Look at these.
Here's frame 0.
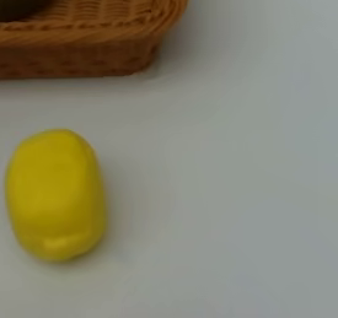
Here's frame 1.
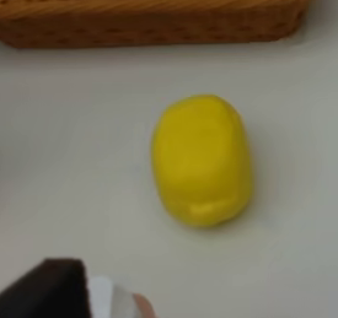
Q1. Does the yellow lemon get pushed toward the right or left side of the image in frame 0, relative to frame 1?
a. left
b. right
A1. a. left

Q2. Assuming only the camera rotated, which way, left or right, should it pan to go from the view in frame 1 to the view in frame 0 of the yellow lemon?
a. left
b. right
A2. b. right

